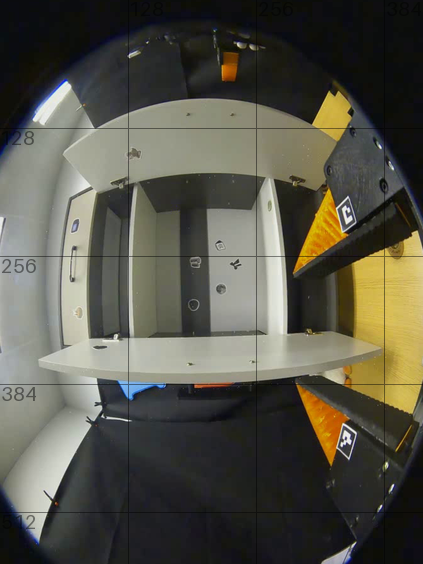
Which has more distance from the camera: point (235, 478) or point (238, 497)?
point (235, 478)

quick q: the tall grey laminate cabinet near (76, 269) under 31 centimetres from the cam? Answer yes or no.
no

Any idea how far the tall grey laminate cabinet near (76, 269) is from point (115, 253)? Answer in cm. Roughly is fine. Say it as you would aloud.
twenty-two centimetres

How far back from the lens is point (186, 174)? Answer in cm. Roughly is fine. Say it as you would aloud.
fifty-two centimetres

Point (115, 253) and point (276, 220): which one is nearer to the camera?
point (276, 220)

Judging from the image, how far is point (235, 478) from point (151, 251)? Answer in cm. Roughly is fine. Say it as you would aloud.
ninety-five centimetres

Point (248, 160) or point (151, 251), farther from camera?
point (151, 251)

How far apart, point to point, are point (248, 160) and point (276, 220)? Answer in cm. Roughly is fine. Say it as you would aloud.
eighteen centimetres

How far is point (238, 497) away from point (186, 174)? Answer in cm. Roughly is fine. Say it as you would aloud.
one hundred ten centimetres

